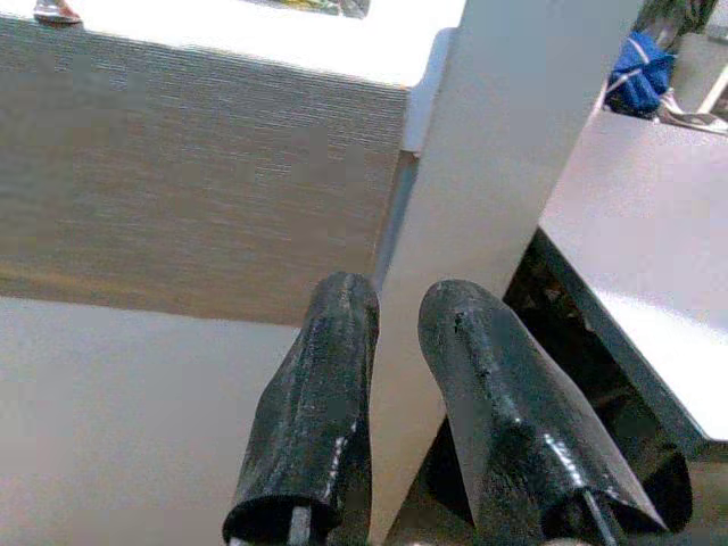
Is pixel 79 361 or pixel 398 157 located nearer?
pixel 398 157

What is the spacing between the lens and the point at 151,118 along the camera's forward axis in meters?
0.253

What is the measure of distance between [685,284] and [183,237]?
347 mm

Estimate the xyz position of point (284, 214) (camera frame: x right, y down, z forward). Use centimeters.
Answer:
(-5.0, -3.3, 29.4)

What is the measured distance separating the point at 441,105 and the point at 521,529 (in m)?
0.242

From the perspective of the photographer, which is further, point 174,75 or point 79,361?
point 79,361

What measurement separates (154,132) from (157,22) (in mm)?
60

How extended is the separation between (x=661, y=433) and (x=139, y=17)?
0.355m

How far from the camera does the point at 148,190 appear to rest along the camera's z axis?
27.8cm

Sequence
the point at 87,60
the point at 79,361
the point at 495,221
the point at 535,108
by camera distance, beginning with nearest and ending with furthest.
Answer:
the point at 87,60 < the point at 535,108 < the point at 495,221 < the point at 79,361

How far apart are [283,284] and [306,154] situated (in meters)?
0.102

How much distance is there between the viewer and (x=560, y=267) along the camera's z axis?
311 millimetres

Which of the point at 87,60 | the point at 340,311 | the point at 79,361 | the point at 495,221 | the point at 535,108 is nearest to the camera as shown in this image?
the point at 340,311

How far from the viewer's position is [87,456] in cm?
45.9

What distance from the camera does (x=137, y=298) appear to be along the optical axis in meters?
0.335

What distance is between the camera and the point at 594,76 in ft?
0.853

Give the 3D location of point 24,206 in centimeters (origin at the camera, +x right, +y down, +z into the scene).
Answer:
(-20.7, -3.6, 27.8)

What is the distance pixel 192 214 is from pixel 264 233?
4.6cm

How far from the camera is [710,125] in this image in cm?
98.8

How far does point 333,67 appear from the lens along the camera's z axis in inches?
9.91

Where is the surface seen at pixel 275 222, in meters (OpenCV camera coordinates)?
(-0.056, -0.028, 0.297)

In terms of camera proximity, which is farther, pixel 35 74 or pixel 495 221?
pixel 495 221

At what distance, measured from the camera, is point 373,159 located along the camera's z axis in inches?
10.86
